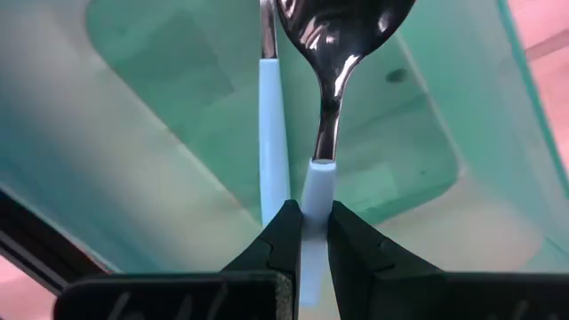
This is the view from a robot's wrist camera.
Query: i need the depth for the blue-handled spoon located at 328,106
a. 4.9 centimetres
b. 14.8 centimetres
c. 25.8 centimetres
d. 8.5 centimetres
Result: d. 8.5 centimetres
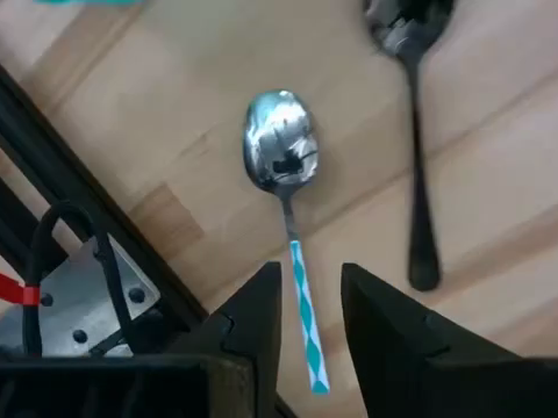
Query: i need the depth for the spot at pixel 324,153
a. 26.7 centimetres
b. 19.0 centimetres
Result: b. 19.0 centimetres
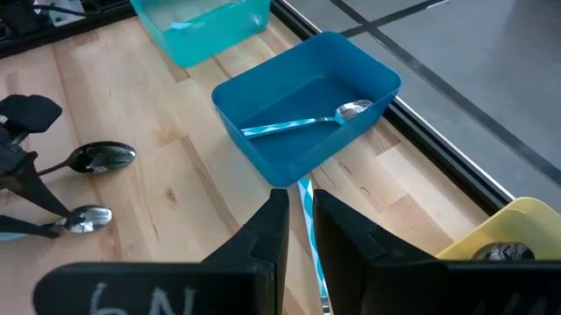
Query: i need the depth for the yellow bin located at 514,229
a. 11.7 centimetres
b. 24.6 centimetres
Result: b. 24.6 centimetres
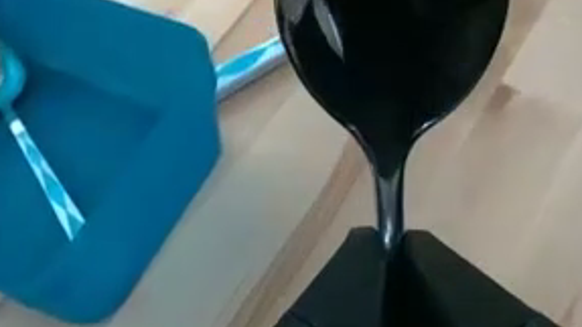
Query: i need the depth for the spot at pixel 222,15
a. 36.9 centimetres
b. 22.7 centimetres
c. 98.1 centimetres
d. 60.2 centimetres
Result: a. 36.9 centimetres
